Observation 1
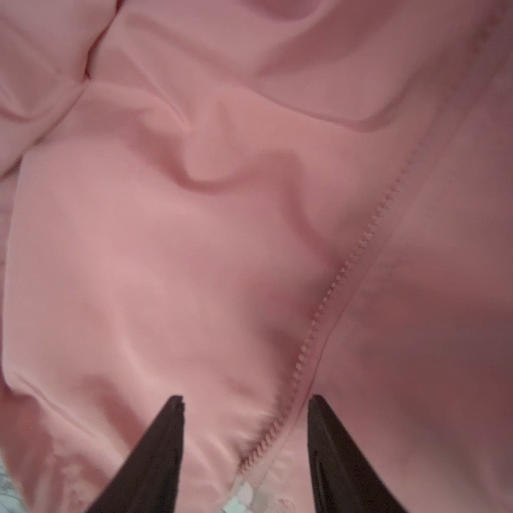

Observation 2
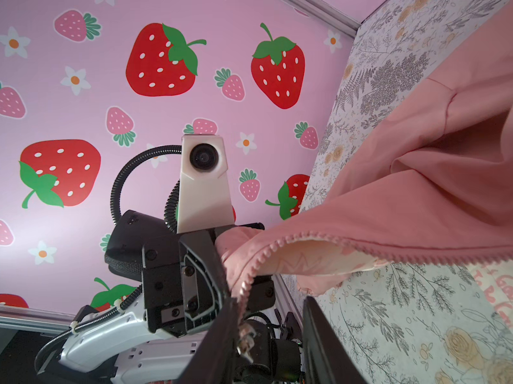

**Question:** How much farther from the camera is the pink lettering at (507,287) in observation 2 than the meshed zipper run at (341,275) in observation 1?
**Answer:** 6.2 centimetres

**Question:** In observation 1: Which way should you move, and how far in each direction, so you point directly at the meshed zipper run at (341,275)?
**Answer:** 4.3 centimetres right, 2.3 centimetres up

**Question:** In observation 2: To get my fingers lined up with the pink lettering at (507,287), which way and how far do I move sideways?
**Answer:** 20.6 centimetres right

